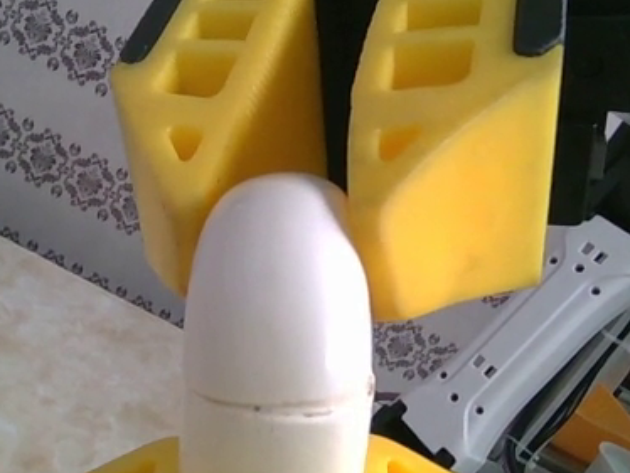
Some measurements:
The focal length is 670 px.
1. Along the viewing direction, how far away is the white egg-shaped charging case @ (273, 367)? Report lengths in millimetres.
~64 mm
2. The spot at (39, 120) or the spot at (128, 359): which one is farther away from the camera?
the spot at (39, 120)
3. Which is farther from the spot the photo was taken from, the spot at (130, 106) or the spot at (517, 448)?
the spot at (517, 448)
4. How long would a straight line from the white egg-shaped charging case @ (273, 367) to the spot at (398, 382) be? Report lengths in millimetres.
~791 mm
